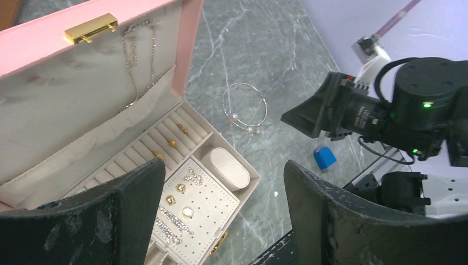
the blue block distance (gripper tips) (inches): 17.4
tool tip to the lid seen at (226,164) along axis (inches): 4.0
